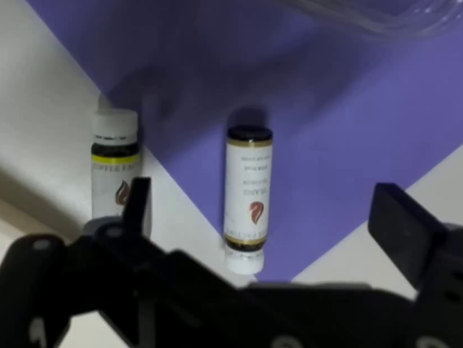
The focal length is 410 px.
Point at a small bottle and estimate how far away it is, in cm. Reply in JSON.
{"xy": [249, 139], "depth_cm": 21.1}
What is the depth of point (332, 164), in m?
0.245
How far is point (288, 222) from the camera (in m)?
0.250
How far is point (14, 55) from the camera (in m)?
0.193
